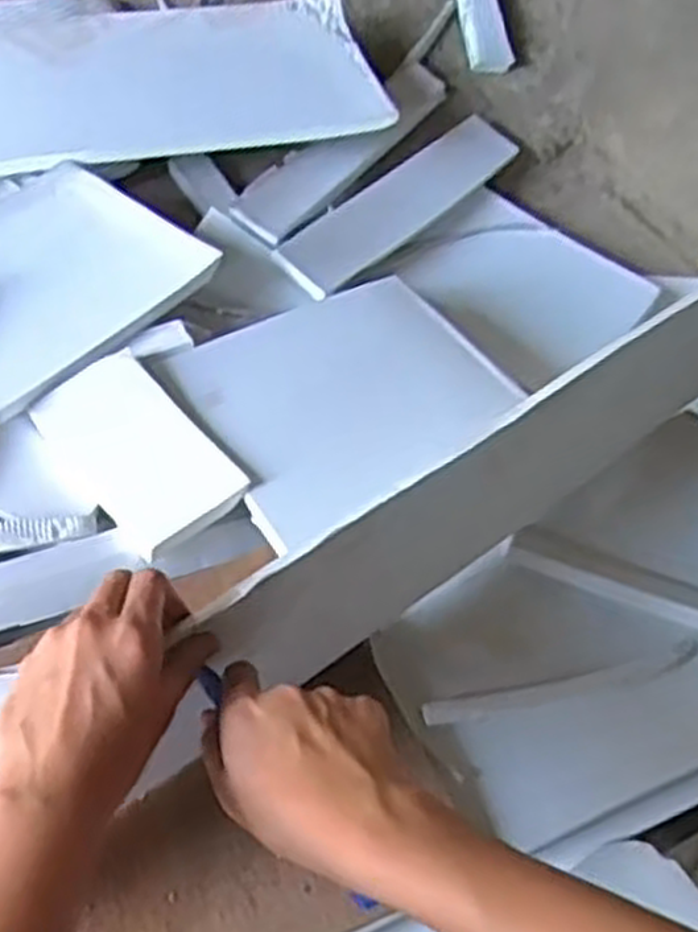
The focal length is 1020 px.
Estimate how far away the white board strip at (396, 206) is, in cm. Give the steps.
Opposite edges: (295, 280), (503, 135)
Real size: about 20.9 cm
Apparent size = sqrt((503 - 295)^2 + (280 - 135)^2) = 254 px
Distance from the camera = focal length * real size / apparent size = 1020 * 20.9 / 254 = 83.9 cm
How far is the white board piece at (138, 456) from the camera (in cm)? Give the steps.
Opposite edges: (76, 374), (202, 529)
Real size: about 13.0 cm
Apparent size = sqrt((202 - 76)^2 + (529 - 374)^2) = 200 px
Distance from the camera = focal length * real size / apparent size = 1020 * 13.0 / 200 = 66.3 cm
